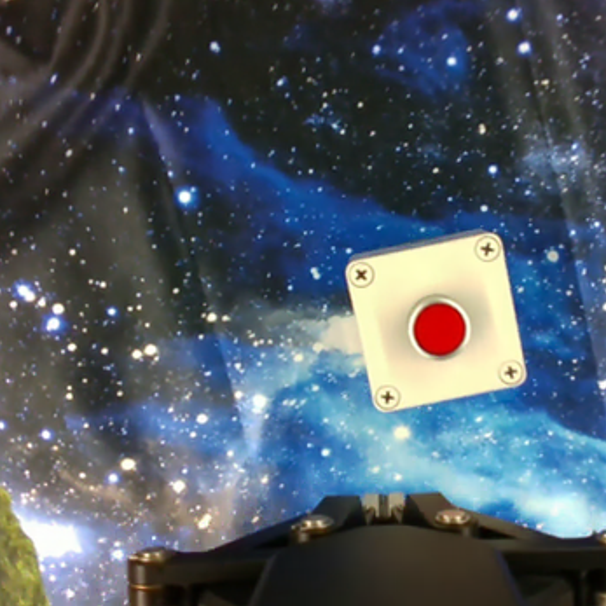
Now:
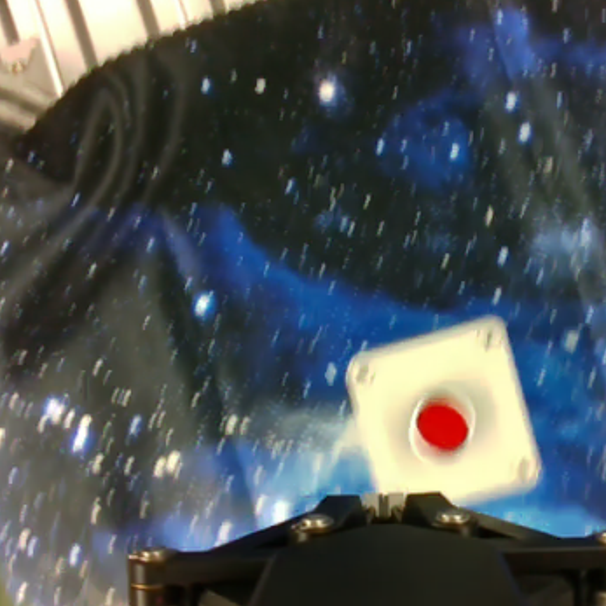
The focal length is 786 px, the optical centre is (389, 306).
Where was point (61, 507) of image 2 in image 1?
[33, 389]
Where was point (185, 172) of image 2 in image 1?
[170, 59]
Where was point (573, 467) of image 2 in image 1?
[544, 372]
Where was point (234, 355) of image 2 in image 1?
[216, 251]
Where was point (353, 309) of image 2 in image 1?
[339, 217]
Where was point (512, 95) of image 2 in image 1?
[514, 10]
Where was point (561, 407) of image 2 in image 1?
[537, 316]
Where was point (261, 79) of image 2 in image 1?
out of view
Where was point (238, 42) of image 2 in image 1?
out of view
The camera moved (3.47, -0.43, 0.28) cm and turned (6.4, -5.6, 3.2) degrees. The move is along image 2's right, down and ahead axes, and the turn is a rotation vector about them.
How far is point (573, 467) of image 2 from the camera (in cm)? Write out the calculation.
In image 1: (544, 372)
Lens distortion: small
With the camera's turn undone = (544, 372) rotated by (-6.4, 5.6, -3.2) degrees = (635, 453)
Disparity in x = 635 - 573 = 62 px
Pixels from centre = 635 - 389 = 246 px
Depth = (focal length * move right - pixels from centre * move ahead) / disparity = (786 * 3.47 - 246 * 0.28) / 62 = (2727.42 - 68.88) / 62 = 2658.54 / 62 = 42.9 cm
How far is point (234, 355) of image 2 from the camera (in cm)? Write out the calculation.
In image 1: (216, 251)
Lens distortion: small
With the camera's turn undone = (216, 251) rotated by (-6.4, 5.6, -3.2) degrees = (295, 347)
Disparity in x = 295 - 234 = 61 px
Pixels from centre = 295 - 389 = -94 px
Depth = (focal length * move right - pixels from centre * move ahead) / disparity = (786 * 3.47 - (-94) * 0.28) / 61 = (2727.42 - (-26.32)) / 61 = 2753.74 / 61 = 45.1 cm
